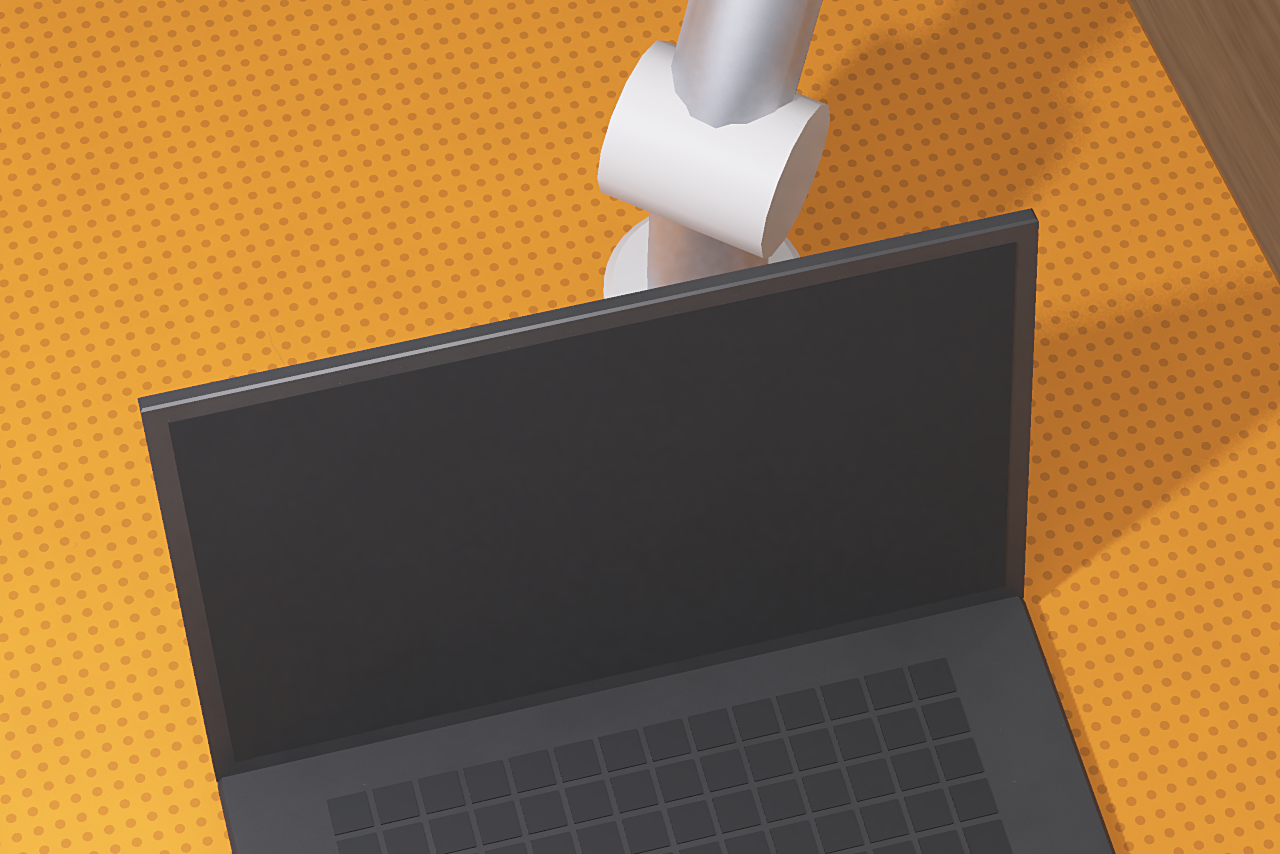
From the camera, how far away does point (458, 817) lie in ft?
4.80

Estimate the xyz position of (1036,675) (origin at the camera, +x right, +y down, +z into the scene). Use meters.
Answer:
(0.165, 0.103, 1.502)

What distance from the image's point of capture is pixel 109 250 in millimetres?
1617

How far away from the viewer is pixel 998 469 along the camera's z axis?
146.3 centimetres

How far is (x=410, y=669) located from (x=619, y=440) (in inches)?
5.46

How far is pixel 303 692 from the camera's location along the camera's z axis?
1448 millimetres

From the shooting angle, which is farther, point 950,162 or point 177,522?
point 950,162

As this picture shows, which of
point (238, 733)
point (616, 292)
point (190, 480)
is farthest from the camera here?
point (616, 292)

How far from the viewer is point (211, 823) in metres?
1.47

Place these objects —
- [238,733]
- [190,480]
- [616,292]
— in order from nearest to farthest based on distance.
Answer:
[190,480]
[238,733]
[616,292]

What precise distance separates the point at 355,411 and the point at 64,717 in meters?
0.24

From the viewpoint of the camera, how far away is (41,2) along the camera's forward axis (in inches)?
66.46

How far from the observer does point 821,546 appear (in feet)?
4.82

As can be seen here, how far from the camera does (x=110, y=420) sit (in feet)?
5.16

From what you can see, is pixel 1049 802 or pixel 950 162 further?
pixel 950 162

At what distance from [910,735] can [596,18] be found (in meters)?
0.40

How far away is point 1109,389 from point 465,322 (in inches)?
11.25

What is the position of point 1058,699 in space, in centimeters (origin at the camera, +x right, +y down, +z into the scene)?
(17.4, 11.3, 149.8)

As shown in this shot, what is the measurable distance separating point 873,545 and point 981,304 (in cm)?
13.0

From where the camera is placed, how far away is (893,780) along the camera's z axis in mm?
1476

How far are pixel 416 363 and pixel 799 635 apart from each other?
24.6cm

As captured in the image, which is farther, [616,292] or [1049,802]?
[616,292]

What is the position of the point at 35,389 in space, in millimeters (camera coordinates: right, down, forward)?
(-264, -16, 1579)
